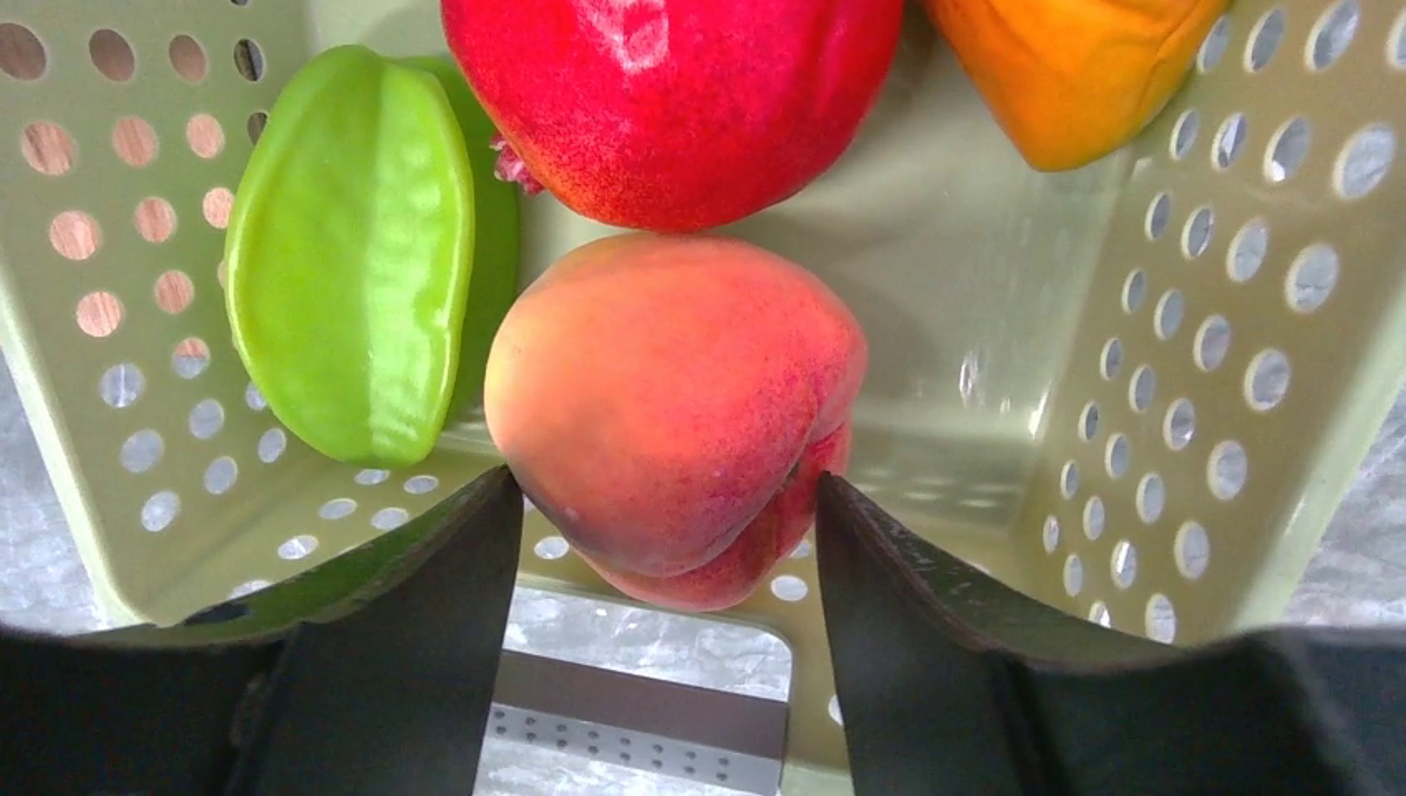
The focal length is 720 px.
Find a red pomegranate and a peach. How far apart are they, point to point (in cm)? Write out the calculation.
Red pomegranate: at (664, 101), depth ≈ 10.2 cm
Peach: at (673, 415), depth ≈ 11.8 cm
Offset across the image ≈ 4.5 cm
Depth offset = 11.8 − 10.2 = 1.6 cm
Distance = √(offset across the image² + depth offset²) = √(4.5² + 1.6²) = 4.8 cm
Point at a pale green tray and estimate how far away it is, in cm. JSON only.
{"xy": [1192, 415], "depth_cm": 11.8}
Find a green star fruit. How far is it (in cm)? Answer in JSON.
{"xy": [357, 274], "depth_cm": 14.7}
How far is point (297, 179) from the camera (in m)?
0.14
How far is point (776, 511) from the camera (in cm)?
14.2
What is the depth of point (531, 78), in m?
0.10
